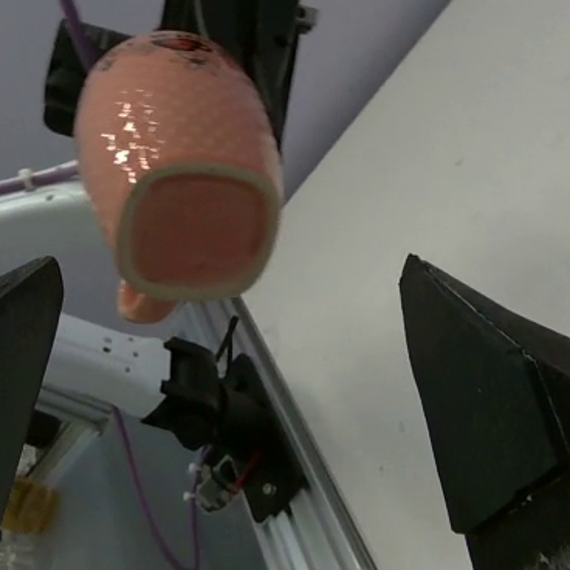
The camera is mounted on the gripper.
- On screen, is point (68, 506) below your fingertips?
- Yes.
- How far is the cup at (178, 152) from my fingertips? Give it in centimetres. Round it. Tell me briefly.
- I'd put it at 3 cm.
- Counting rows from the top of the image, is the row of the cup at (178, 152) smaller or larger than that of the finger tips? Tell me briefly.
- The row number is smaller for the cup at (178, 152).
